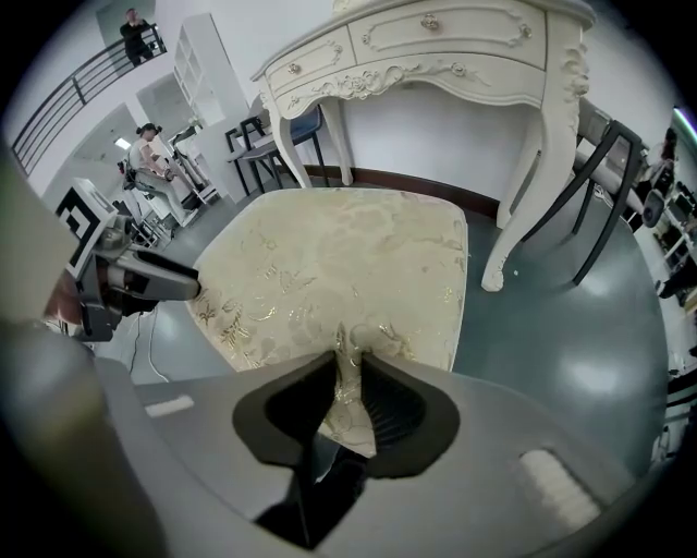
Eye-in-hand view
Operator: Is the distance from the camera to pixel column 356, row 408 smaller than the distance from the camera to pixel column 475, row 270?
A. No
B. Yes
Robot: B
Operator: Which object has the greater depth, pixel column 249, row 310 or pixel column 469, row 283?
A. pixel column 249, row 310
B. pixel column 469, row 283
Robot: B
Operator: farther from camera: pixel column 478, row 232 than pixel column 391, row 319?
A. No
B. Yes
Robot: B
